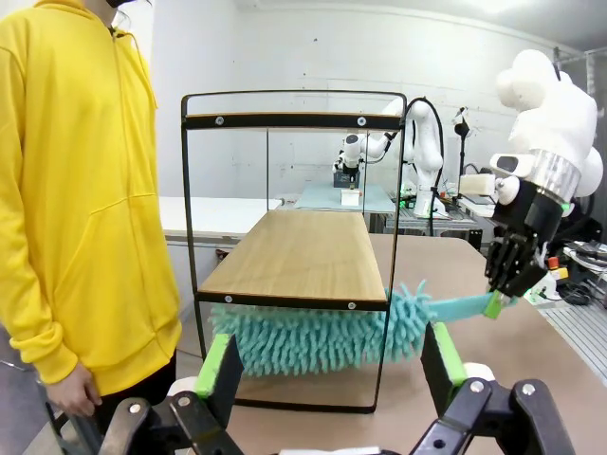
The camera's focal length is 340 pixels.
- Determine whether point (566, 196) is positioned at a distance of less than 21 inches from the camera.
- Yes.
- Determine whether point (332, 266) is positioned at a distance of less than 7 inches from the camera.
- No.
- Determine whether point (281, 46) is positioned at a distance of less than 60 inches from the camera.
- No.
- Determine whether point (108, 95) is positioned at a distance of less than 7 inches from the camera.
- No.
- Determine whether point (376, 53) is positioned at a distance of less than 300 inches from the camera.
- Yes.
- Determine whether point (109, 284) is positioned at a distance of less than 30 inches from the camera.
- Yes.
